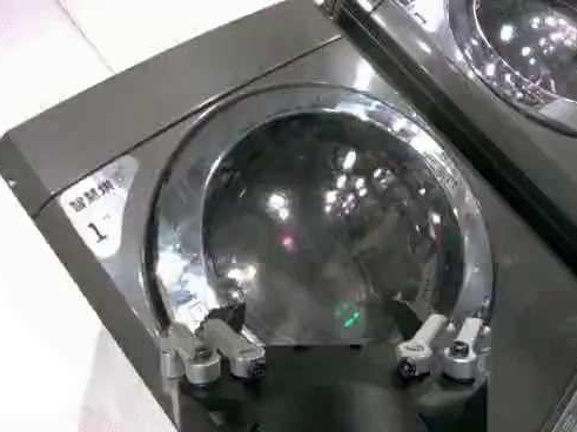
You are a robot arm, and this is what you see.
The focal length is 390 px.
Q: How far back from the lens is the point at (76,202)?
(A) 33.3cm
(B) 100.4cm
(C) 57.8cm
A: C
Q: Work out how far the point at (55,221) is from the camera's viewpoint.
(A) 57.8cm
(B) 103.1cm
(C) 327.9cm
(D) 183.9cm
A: A
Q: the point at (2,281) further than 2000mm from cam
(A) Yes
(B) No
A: B
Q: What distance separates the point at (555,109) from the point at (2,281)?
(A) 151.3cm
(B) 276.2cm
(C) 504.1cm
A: A
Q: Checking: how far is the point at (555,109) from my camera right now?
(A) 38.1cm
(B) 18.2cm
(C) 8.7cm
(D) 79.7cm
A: D
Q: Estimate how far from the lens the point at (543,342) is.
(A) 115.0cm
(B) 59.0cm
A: B
